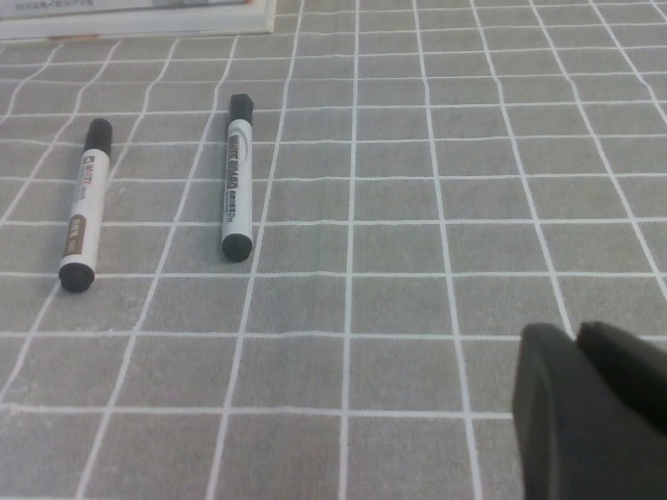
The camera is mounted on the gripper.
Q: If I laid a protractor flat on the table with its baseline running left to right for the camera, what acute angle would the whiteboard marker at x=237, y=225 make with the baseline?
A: about 86°
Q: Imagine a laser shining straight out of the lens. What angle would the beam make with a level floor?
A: about 42°
